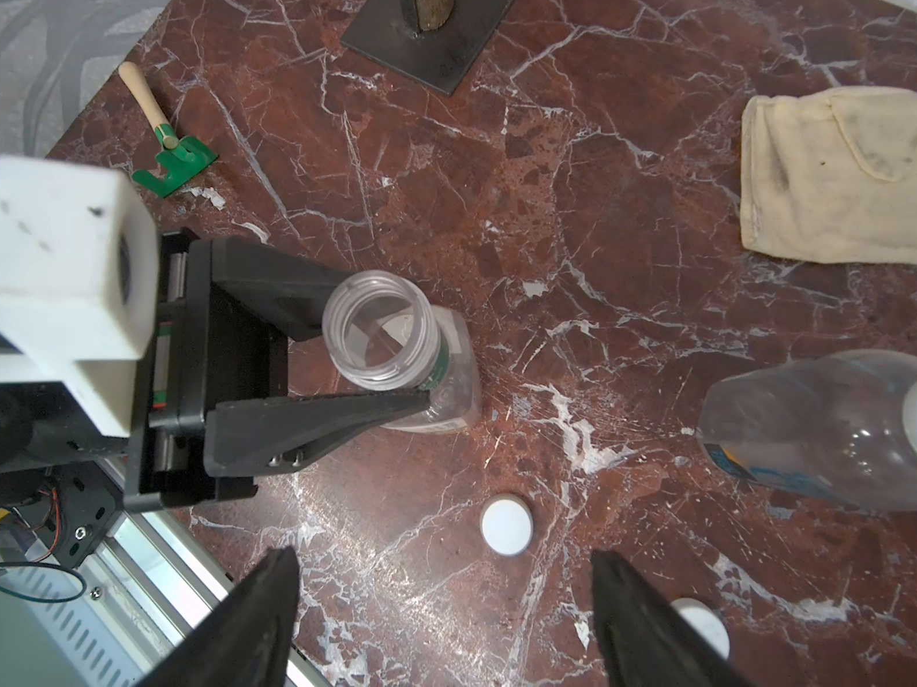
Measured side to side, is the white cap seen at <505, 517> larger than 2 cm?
Yep.
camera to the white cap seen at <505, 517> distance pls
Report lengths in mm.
297 mm.
